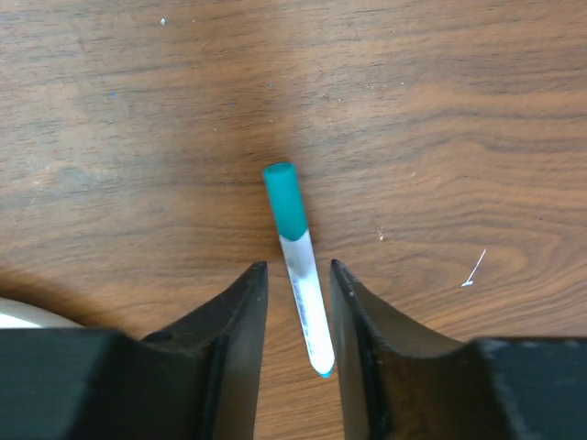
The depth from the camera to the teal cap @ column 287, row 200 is 14.3 cm.
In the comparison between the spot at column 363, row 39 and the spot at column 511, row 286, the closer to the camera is the spot at column 363, row 39.
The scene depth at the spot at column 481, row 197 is 17.0 cm.
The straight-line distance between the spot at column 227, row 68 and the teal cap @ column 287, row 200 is 5.2 cm.
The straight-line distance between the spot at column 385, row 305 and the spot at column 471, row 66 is 10.3 cm.
